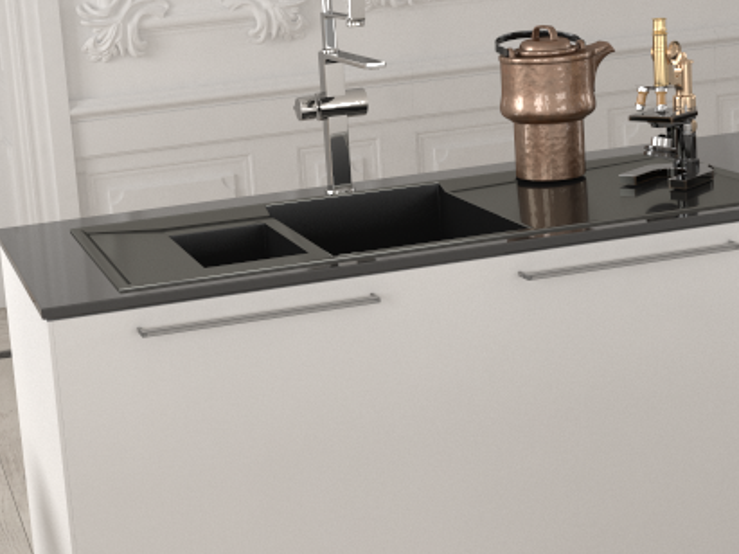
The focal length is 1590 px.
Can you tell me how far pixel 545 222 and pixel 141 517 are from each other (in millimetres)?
827

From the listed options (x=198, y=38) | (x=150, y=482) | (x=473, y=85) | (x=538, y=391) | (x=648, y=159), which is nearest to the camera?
(x=150, y=482)

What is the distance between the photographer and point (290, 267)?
2450 mm

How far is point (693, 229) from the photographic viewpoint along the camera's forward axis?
2.63 metres

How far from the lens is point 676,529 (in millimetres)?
2737

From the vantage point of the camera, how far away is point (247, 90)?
5310 millimetres

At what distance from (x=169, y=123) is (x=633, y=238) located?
292 cm

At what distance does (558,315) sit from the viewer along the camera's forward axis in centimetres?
258

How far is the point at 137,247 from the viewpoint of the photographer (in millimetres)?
2674

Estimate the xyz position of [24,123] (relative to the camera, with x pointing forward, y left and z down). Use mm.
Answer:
(5118, 1131, -504)

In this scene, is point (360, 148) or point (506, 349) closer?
point (506, 349)

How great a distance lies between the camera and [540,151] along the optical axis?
2961 mm

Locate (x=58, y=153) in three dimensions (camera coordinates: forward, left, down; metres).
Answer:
(5.14, 1.02, -0.40)

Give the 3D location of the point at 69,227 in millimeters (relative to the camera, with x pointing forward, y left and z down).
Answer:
(2843, 544, -89)

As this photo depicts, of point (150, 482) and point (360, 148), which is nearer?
point (150, 482)

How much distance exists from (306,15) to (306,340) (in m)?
3.09

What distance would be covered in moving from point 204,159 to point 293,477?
2976mm

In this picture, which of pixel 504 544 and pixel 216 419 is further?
pixel 504 544

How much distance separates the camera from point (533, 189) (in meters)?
2.94

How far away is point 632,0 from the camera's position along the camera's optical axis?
576cm

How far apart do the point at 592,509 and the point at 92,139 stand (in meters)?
2.93

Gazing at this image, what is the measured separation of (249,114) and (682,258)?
2910 millimetres

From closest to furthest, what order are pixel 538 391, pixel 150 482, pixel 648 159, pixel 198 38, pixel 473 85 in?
pixel 150 482 < pixel 538 391 < pixel 648 159 < pixel 198 38 < pixel 473 85
